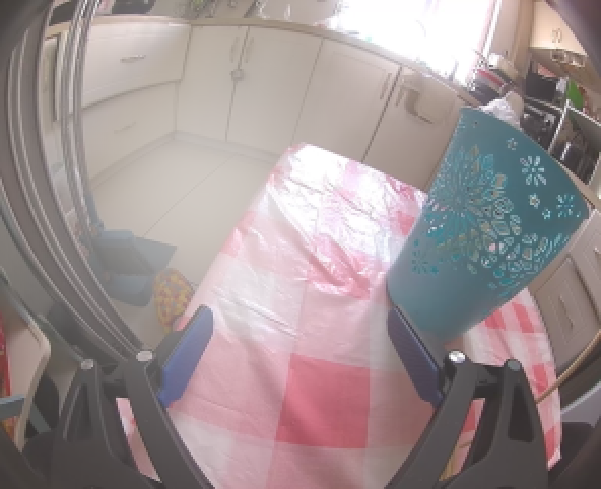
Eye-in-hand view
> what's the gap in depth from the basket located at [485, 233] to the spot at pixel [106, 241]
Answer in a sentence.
Subtracting the depth of the basket located at [485, 233] from that of the spot at pixel [106, 241] gives 10.2 inches.
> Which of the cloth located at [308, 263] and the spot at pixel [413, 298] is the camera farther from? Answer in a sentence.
As for the cloth located at [308, 263] and the spot at pixel [413, 298], the farther away is the cloth located at [308, 263].
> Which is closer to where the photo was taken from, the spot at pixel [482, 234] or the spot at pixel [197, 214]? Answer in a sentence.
Checking the spot at pixel [482, 234] against the spot at pixel [197, 214], the one with less depth is the spot at pixel [482, 234].
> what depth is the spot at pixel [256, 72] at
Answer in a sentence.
Relative to the camera, the spot at pixel [256, 72] sits at a depth of 34.2 inches.
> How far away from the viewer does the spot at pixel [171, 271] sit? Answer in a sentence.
From the look of it, the spot at pixel [171, 271] is 20.8 inches from the camera.
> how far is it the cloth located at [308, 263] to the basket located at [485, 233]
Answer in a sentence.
The vector from the cloth located at [308, 263] to the basket located at [485, 233] has a length of 5.2 inches.
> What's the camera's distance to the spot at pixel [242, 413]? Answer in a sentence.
The estimated depth of the spot at pixel [242, 413] from the camera is 3.7 inches.
